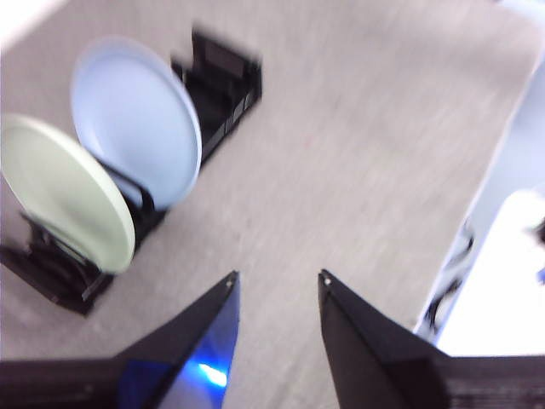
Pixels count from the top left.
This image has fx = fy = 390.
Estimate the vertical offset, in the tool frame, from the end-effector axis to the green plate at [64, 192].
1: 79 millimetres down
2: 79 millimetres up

1

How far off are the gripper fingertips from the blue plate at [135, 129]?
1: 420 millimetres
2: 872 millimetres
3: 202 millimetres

1

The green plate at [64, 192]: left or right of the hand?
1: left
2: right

1

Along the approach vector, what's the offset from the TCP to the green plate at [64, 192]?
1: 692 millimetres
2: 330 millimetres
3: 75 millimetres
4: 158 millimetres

2

